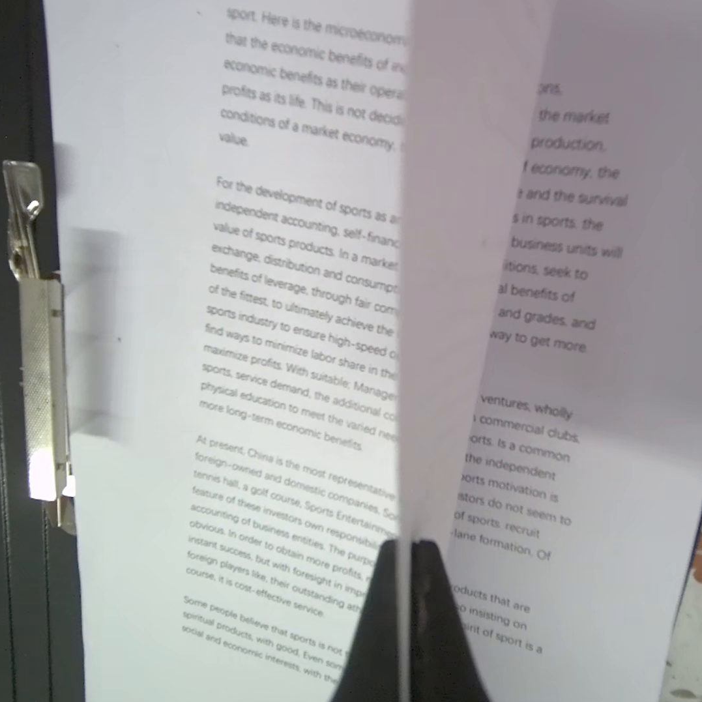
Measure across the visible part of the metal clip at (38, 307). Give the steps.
Real size ≈ 13.3 cm
Edge pixels: (26, 162), (57, 526)
Size in the image = √((57 − 26)² + (526 − 162)²) = 365 px
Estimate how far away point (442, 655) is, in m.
0.063
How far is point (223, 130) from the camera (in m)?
0.134
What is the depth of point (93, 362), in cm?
15.6
